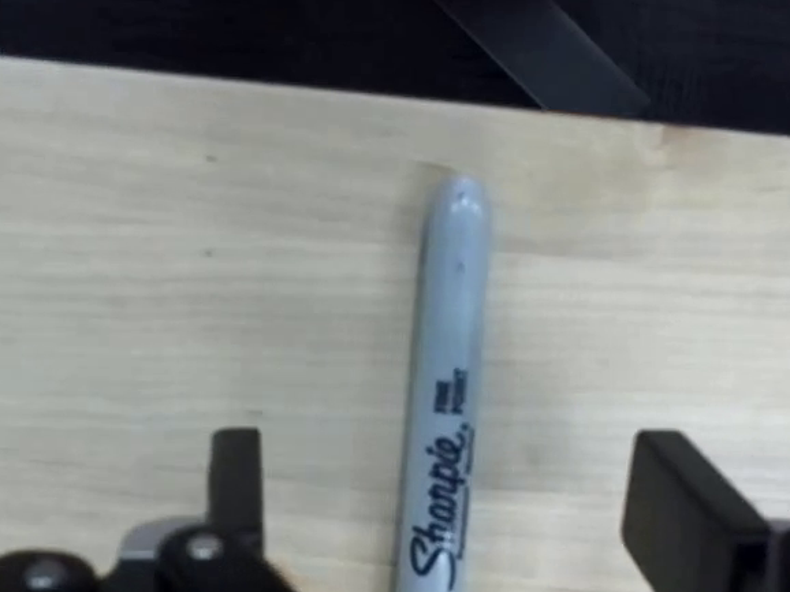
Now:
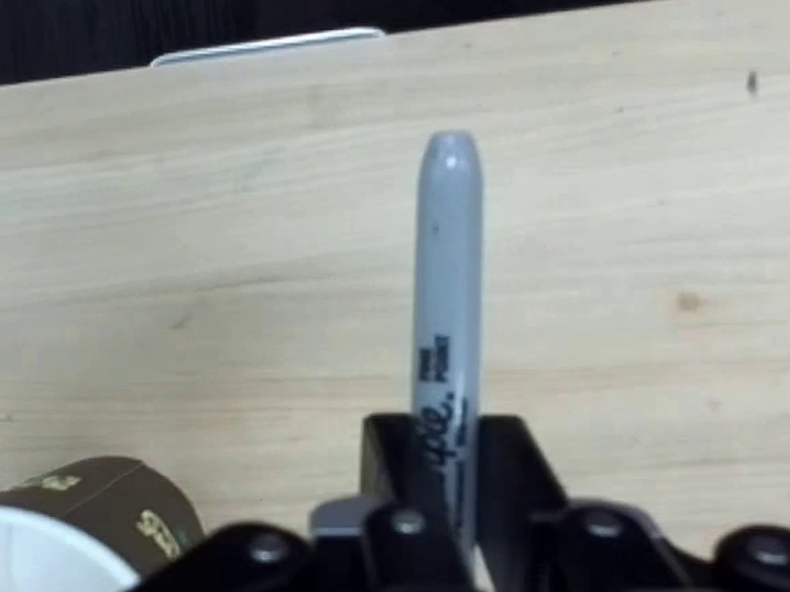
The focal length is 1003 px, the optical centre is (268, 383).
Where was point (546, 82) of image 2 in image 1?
[91, 183]
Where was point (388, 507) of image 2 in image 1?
on the gripper
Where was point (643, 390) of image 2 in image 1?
out of view
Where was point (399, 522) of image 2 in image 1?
on the gripper
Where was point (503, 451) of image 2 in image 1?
on the gripper
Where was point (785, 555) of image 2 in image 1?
on the gripper
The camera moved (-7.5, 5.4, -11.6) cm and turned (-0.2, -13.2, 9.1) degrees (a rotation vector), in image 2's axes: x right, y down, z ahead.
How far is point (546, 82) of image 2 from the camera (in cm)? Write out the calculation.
Match in image 1: (91, 183)
Lens distortion: small
Without the rotation = (91, 183) rotated by (0.2, 13.2, -9.1) degrees = (294, 195)
Parallax in x = 294 - 546 = -252 px
Pixels from centre = 294 - 268 = 26 px
Depth = (focal length × move right - pixels from centre × move ahead) / parallax = (1003 × (-7.5) - 26 × (-11.6)) / (-252) = (-7522.5 - (-301.6)) / (-252) = -7220.9 / (-252) = 28.7 cm
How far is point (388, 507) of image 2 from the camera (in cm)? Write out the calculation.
Match in image 1: it moves with the camera, so can't triangulate
Estimated depth ≈ 13.1 cm
